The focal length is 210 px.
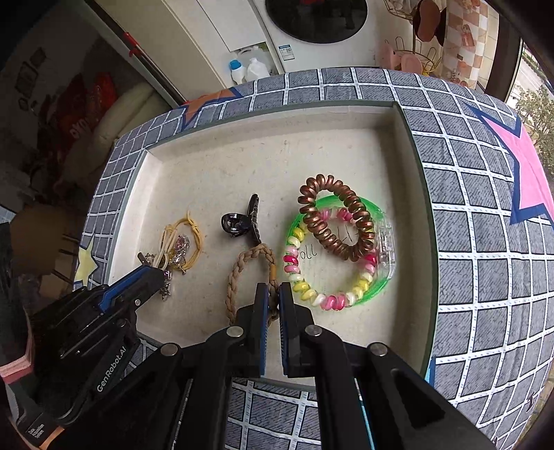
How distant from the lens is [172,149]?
228 millimetres

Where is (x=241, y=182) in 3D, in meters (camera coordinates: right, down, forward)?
(-0.027, -0.050, 0.193)

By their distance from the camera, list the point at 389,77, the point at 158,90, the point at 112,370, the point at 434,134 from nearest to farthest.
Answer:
the point at 112,370 < the point at 434,134 < the point at 389,77 < the point at 158,90

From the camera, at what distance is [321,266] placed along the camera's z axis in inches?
5.78

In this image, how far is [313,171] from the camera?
17.2 cm

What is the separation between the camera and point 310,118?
171 mm

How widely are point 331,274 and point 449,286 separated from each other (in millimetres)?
94

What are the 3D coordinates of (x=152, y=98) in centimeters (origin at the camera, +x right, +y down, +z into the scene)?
(-68.3, -79.0, 89.2)

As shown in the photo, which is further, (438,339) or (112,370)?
(438,339)

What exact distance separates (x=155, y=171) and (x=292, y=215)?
20.3 cm

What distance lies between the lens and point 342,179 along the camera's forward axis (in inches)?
6.35

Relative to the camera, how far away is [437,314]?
84 mm

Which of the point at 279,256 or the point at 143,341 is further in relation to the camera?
the point at 143,341

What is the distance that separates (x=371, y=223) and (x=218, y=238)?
0.408 feet

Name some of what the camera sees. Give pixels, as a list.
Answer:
- multicoloured spiral tie (329, 301)
- brown spiral tie (332, 218)
- green bangle (377, 277)
- brown braided hair tie (235, 277)

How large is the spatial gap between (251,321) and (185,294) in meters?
0.115

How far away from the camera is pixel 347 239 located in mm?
145

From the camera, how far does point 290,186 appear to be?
175mm
